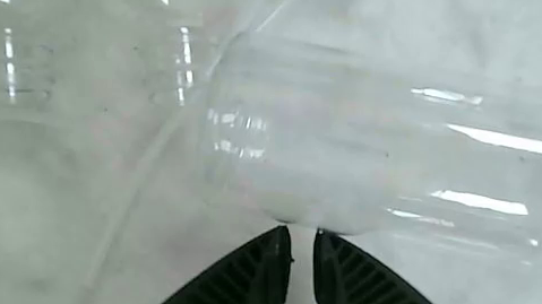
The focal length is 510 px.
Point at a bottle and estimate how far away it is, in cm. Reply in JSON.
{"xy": [325, 140], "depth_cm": 13.8}
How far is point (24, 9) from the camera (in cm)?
14.3
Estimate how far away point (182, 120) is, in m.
0.140
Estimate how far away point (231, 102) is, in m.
0.139
